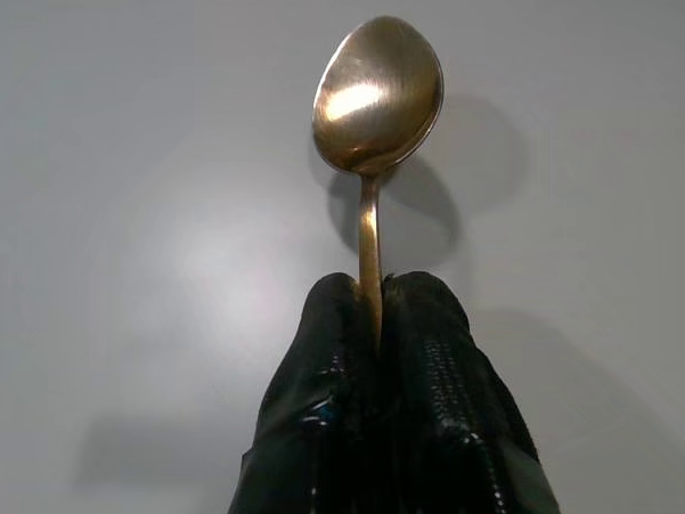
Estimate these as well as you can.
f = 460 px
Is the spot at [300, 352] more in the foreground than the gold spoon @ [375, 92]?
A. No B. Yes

B

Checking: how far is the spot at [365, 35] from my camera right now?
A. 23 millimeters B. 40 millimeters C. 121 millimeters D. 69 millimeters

C

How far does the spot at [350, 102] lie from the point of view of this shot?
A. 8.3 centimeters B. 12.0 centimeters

B

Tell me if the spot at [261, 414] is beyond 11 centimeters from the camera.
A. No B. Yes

A

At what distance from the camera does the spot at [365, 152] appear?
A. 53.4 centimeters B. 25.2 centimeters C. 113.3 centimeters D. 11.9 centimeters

D

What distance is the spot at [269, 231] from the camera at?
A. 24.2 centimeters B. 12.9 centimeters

B

